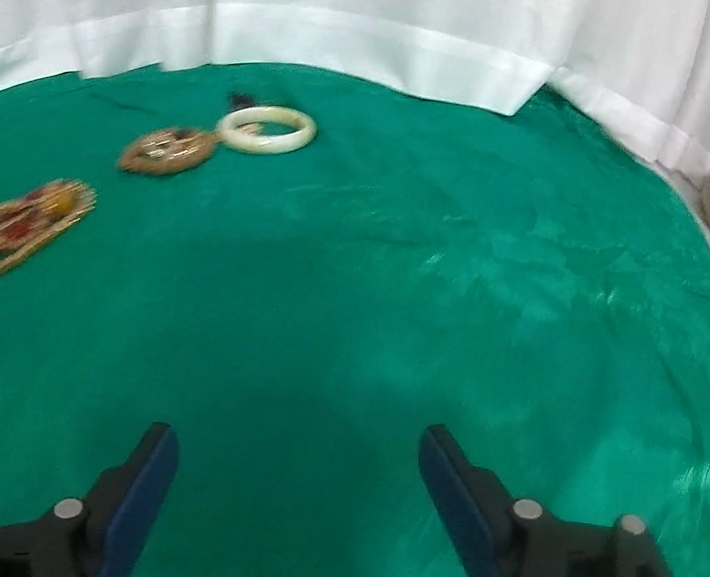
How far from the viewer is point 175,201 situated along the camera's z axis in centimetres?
23.0

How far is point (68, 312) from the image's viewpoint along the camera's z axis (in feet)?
0.522

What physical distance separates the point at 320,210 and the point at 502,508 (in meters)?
0.202

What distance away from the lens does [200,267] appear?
7.64 inches

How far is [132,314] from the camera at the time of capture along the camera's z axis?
166mm

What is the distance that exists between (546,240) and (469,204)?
0.063 metres

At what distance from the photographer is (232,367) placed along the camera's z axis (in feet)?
0.516

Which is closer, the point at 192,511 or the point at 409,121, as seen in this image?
the point at 192,511

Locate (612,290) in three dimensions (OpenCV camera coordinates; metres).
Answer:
(0.191, -0.002, 0.249)

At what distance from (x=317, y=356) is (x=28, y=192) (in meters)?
0.259

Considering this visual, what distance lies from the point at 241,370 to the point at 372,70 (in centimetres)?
44.3

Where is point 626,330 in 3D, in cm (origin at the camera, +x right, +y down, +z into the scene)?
(18.7, 2.4, 22.3)

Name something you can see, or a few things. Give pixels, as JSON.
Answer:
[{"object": "white bangle", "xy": [268, 129]}]

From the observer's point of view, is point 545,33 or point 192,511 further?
point 545,33

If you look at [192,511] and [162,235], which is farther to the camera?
[162,235]

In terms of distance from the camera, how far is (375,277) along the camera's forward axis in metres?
0.209

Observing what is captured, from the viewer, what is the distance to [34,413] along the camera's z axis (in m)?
0.120

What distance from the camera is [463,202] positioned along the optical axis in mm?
281
